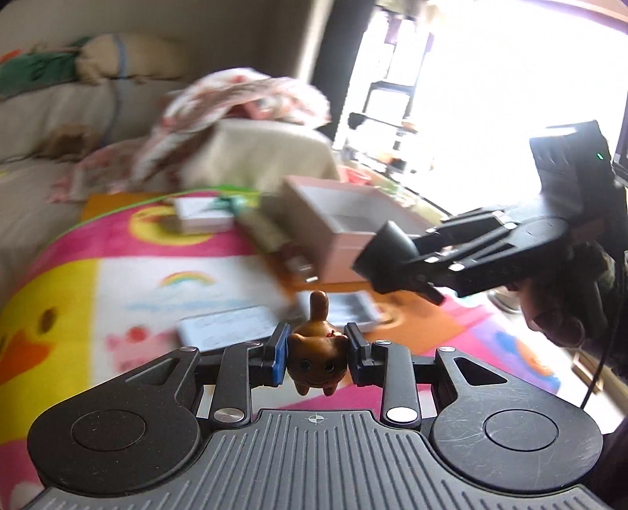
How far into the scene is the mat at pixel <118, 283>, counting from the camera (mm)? 239
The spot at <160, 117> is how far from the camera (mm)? 483
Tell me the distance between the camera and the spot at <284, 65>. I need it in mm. 779
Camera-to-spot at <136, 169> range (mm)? 465
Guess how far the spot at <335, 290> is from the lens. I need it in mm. 340
